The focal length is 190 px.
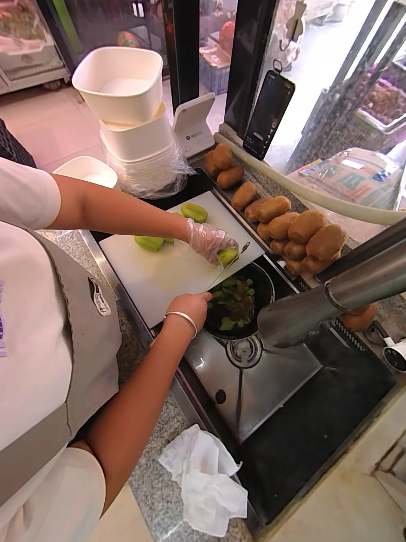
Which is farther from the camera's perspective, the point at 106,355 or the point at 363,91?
the point at 363,91

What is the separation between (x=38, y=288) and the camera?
7.74 inches

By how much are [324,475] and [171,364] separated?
0.33 m

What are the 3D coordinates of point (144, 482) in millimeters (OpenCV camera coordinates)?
(-100, 362, 329)

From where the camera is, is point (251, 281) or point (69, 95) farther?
point (69, 95)

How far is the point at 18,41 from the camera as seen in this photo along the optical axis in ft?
5.29

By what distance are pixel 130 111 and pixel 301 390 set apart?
0.81 meters

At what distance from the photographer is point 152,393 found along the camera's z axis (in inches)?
11.03

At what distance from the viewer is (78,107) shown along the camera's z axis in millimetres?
1840

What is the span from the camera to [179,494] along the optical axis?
324mm

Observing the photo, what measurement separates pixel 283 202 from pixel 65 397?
49.6 centimetres

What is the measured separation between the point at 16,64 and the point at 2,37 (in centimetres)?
15.2

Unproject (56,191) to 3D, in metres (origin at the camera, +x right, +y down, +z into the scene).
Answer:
(-0.209, -0.112, 0.272)

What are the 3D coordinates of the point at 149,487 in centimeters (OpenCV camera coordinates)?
(-9.1, 36.8, 32.6)

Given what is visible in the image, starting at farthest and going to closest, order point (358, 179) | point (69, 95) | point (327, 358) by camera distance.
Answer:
point (69, 95)
point (358, 179)
point (327, 358)

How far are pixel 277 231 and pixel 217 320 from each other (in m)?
0.34

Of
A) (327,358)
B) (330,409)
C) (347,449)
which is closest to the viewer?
(347,449)

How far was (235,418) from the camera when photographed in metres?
0.55

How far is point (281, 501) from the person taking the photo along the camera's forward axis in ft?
1.08

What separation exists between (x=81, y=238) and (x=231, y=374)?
57.5 centimetres

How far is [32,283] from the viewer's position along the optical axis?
0.19 meters

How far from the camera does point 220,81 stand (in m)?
1.90

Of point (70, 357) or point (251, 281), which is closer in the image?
point (70, 357)
